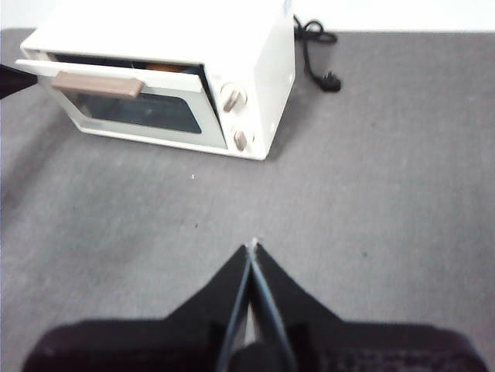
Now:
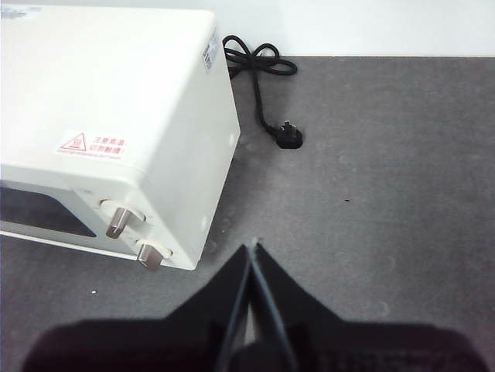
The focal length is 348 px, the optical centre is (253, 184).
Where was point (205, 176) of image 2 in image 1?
[276, 92]
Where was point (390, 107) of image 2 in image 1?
[409, 65]
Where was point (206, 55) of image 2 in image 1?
[285, 6]
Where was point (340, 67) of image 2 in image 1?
[371, 38]
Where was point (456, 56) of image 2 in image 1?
[463, 31]
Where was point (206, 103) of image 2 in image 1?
[282, 40]
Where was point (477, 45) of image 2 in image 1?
[479, 22]
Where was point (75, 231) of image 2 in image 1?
[187, 129]
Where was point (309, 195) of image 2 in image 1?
[345, 121]
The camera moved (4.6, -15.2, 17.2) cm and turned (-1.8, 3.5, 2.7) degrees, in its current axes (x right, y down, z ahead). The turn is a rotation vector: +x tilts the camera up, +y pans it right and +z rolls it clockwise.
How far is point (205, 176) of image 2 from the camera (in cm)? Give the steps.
Same point in image 1: (276, 92)
Lens distortion: small
With the camera's turn undone = (276, 92) rotated by (1.8, -3.5, -2.7) degrees = (250, 80)
Shift in y = 80 - 176 = -96 px
Pixels from centre = 80 - 184 = -104 px
Depth = (focal length × move down - pixels from centre × move ahead) / shift = (348 × (-15.2) - (-104) × 17.2) / (-96) = (-5289.6 - (-1788.8)) / (-96) = -3500.8 / (-96) = 36.5 cm
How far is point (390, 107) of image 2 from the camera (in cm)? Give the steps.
Same point in image 1: (409, 65)
Lens distortion: small
With the camera's turn undone = (409, 65) rotated by (1.8, -3.5, -2.7) degrees = (380, 49)
Shift in y = 49 - 107 = -58 px
Pixels from centre = 49 - 184 = -135 px
Depth = (focal length × move down - pixels from centre × move ahead) / shift = (348 × (-15.2) - (-135) × 17.2) / (-58) = (-5289.6 - (-2322)) / (-58) = -2967.6 / (-58) = 51.2 cm
